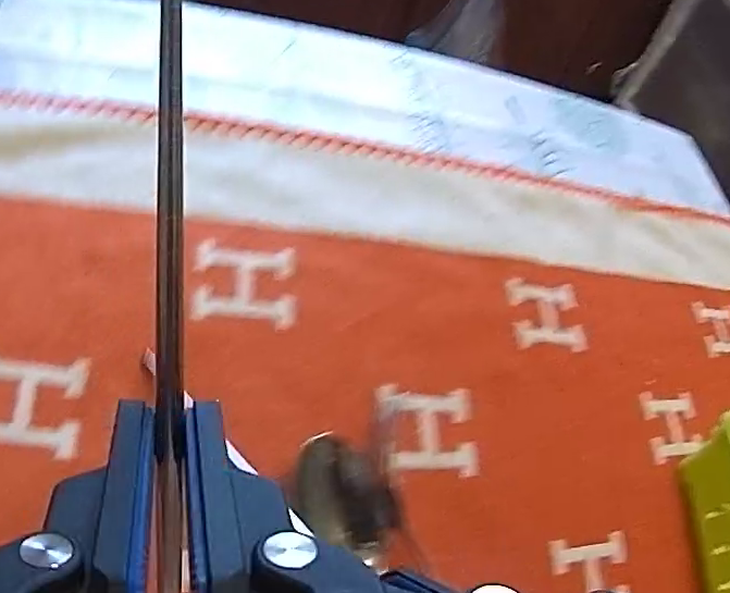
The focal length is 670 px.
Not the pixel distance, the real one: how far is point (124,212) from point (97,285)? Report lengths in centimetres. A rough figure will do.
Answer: 5 cm
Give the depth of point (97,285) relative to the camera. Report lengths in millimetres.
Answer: 297 mm
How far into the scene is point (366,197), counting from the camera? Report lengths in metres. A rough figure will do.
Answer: 0.40 m
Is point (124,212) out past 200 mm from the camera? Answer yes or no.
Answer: Yes
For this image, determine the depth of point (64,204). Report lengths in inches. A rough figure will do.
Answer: 12 in
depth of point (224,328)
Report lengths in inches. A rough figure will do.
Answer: 12 in
